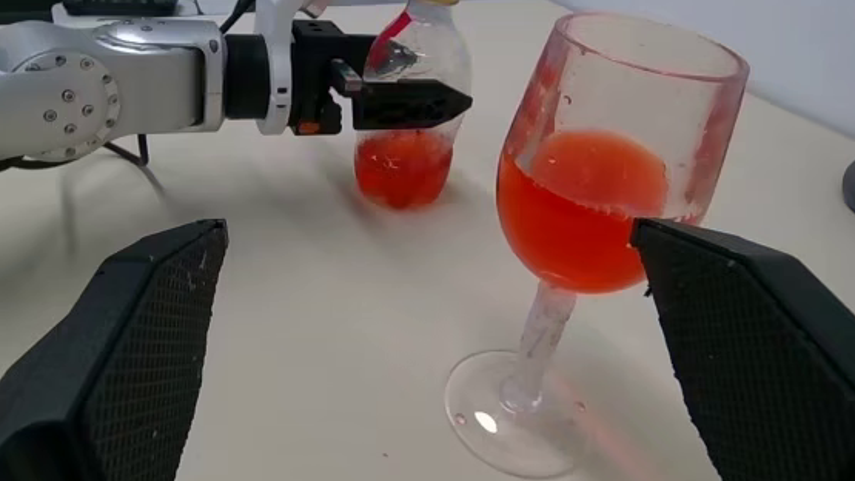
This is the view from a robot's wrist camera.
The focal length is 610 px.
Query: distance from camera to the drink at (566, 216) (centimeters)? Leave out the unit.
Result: 19.2
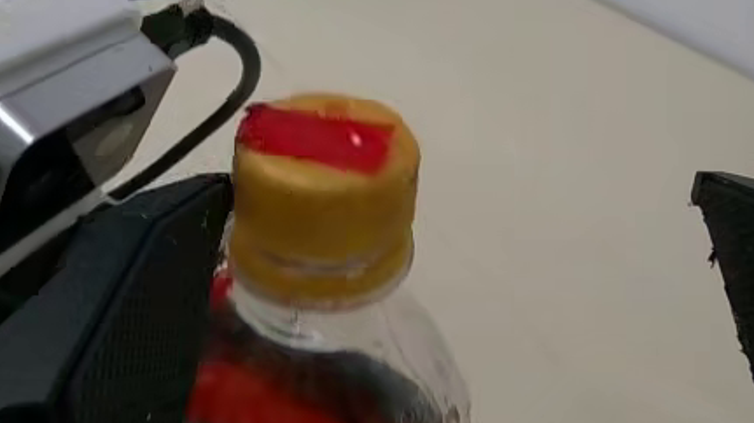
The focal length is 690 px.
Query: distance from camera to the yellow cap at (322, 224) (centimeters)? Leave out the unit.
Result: 10.2
